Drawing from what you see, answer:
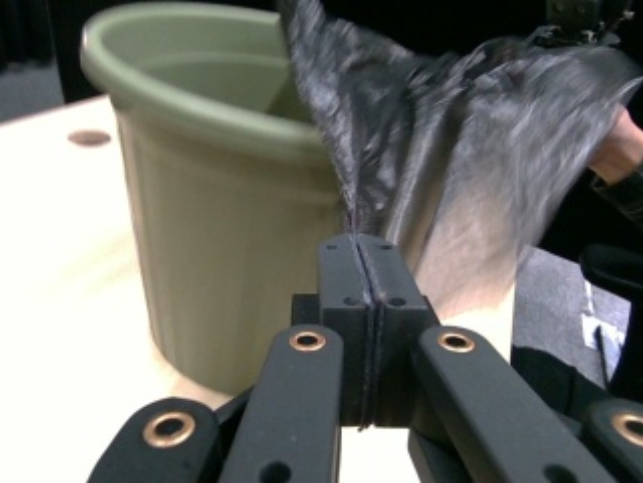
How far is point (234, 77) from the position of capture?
32.5 cm

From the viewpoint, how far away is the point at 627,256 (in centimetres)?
52.8

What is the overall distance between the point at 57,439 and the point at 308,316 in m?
0.23

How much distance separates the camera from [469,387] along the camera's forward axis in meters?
0.06

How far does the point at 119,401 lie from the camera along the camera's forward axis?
0.27 meters

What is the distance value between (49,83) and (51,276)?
239.5 centimetres

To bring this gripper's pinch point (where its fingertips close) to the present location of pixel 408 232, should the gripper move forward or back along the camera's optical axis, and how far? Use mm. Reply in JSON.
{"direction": "forward", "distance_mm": 45}

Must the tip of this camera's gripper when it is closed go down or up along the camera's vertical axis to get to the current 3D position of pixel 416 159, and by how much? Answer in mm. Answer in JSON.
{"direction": "up", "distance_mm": 37}

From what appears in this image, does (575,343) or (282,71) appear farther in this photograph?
(575,343)

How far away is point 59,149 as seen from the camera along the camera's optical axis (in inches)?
19.26

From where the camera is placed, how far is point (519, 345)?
4.481 ft

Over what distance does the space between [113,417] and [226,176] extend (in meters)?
0.18

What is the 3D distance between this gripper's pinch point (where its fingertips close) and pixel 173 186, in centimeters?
11.1

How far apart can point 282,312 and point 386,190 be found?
10.0 centimetres

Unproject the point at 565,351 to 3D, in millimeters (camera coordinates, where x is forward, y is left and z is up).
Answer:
(1388, -775, -348)

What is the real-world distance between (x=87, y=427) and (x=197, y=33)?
261 mm

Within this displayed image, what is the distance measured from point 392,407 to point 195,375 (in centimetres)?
23.0

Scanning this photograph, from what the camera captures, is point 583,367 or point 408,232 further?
point 583,367

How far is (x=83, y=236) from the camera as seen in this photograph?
1.259 ft

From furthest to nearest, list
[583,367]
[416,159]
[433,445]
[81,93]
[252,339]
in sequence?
1. [81,93]
2. [583,367]
3. [252,339]
4. [416,159]
5. [433,445]

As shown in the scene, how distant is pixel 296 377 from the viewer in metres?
0.06

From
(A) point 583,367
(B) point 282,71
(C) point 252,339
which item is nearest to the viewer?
(C) point 252,339

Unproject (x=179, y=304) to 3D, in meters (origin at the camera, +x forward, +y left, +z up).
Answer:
(0.245, 0.080, -0.036)

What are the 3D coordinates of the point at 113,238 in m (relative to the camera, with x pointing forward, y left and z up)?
(0.390, 0.188, 0.003)

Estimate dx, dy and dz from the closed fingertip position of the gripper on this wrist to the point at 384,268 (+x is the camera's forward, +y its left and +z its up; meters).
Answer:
(-0.019, -0.006, 0.002)

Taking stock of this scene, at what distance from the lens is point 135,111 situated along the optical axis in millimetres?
170

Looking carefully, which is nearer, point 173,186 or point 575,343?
point 173,186
